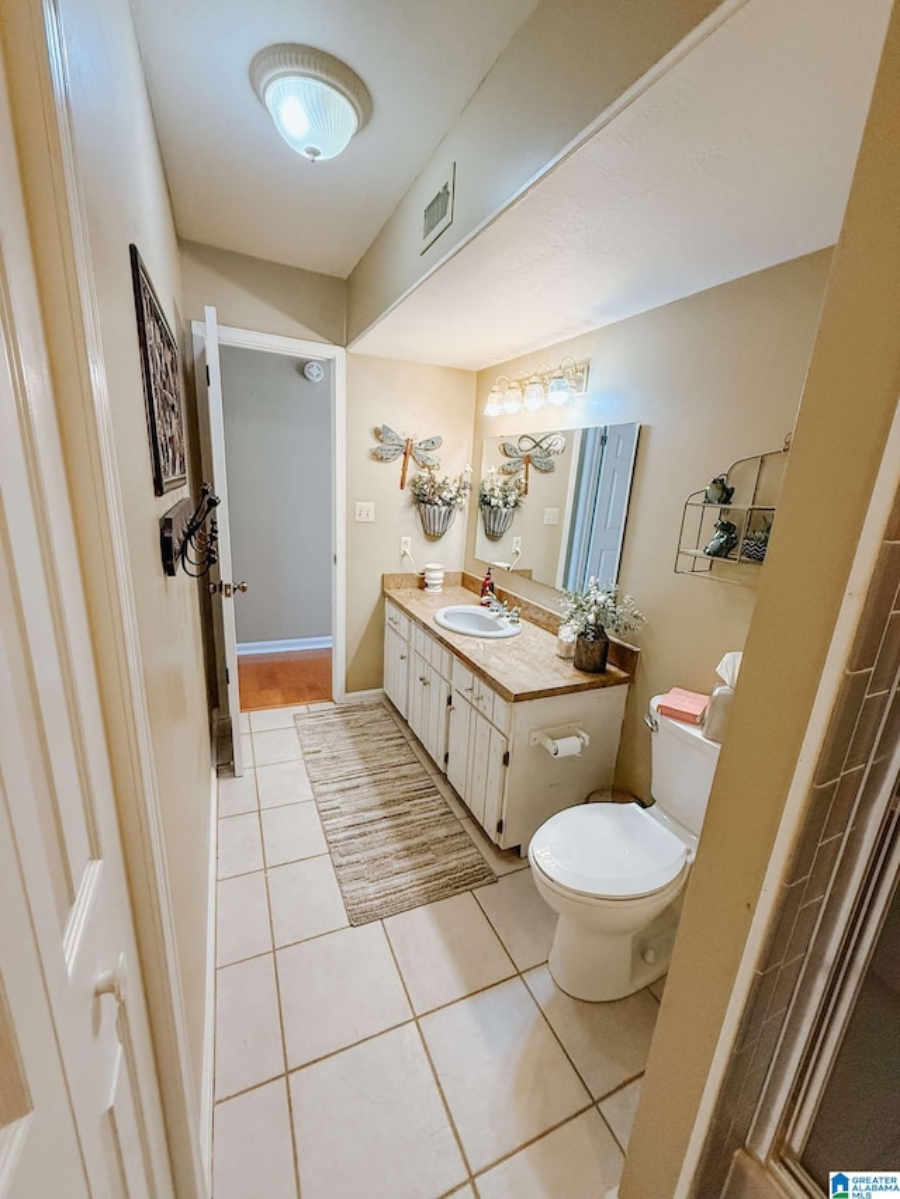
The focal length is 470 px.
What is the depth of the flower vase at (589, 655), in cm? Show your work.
Opposite edges: (593, 631), (593, 674)
True size ≈ 17.1 cm
Size in pixels = 674 − 631 = 43 px
Depth = focal length × true size ÷ size in pixels = 470 × 17.1 ÷ 43 = 186.9 cm
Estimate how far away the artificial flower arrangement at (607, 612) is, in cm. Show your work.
Opposite edges: (562, 615), (643, 615)
True size ≈ 31.8 cm
Size in pixels = 643 − 562 = 81 px
Depth = focal length × true size ÷ size in pixels = 470 × 31.8 ÷ 81 = 184.5 cm
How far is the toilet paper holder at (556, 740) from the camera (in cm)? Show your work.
Opposite edges: (531, 745), (589, 736)
True size ≈ 21.9 cm
Size in pixels = √((589 − 531)² + (745 − 736)²) = 59 px
Depth = focal length × true size ÷ size in pixels = 470 × 21.9 ÷ 59 = 174.5 cm
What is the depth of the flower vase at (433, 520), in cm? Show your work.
Opposite edges: (416, 512), (456, 512)
True size ≈ 24.6 cm
Size in pixels = 456 − 416 = 40 px
Depth = focal length × true size ÷ size in pixels = 470 × 24.6 ÷ 40 = 289.1 cm
